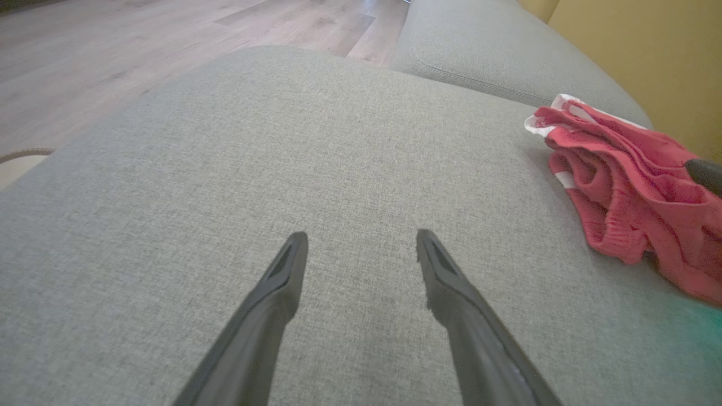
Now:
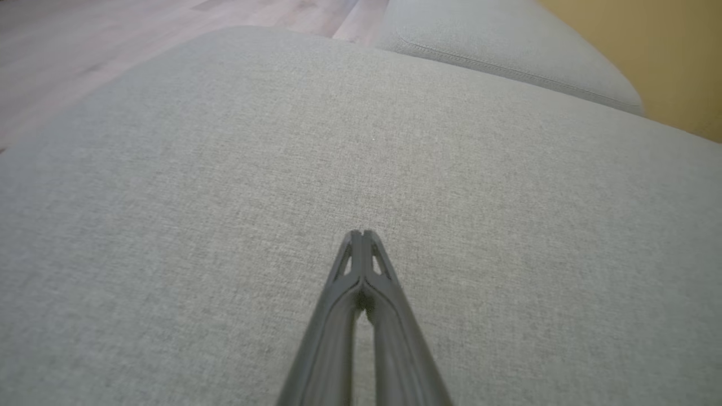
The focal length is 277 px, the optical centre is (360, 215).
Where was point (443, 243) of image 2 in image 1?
[462, 263]
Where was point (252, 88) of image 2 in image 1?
[283, 107]
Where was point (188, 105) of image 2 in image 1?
[224, 121]
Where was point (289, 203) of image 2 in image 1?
[319, 219]
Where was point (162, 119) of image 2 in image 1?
[200, 134]
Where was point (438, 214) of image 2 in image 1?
[458, 235]
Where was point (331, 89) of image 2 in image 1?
[356, 111]
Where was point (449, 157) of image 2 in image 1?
[468, 180]
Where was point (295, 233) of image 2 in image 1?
[325, 248]
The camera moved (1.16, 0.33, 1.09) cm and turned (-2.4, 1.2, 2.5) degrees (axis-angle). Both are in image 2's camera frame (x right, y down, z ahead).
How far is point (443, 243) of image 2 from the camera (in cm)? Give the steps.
Match in image 1: (462, 263)
Lens distortion: small
With the camera's turn undone = (462, 263) rotated by (2.4, -1.2, -2.5) degrees = (457, 247)
Shift in x = 457 - 443 = 14 px
Pixels from centre = 457 - 360 = 97 px
Depth = (focal length × move right - pixels from centre × move ahead) / shift = (277 × 1.16 - 97 × 1.09) / 14 = (321.32 - 105.73) / 14 = 215.59 / 14 = 15.4 cm
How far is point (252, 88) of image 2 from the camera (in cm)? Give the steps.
Match in image 1: (283, 107)
Lens distortion: small
With the camera's turn undone = (283, 107) rotated by (2.4, -1.2, -2.5) degrees = (270, 96)
Shift in x = 270 - 252 = 18 px
Pixels from centre = 270 - 360 = -90 px
Depth = (focal length × move right - pixels from centre × move ahead) / shift = (277 × 1.16 - (-90) × 1.09) / 18 = (321.32 - (-98.1)) / 18 = 419.42 / 18 = 23.3 cm
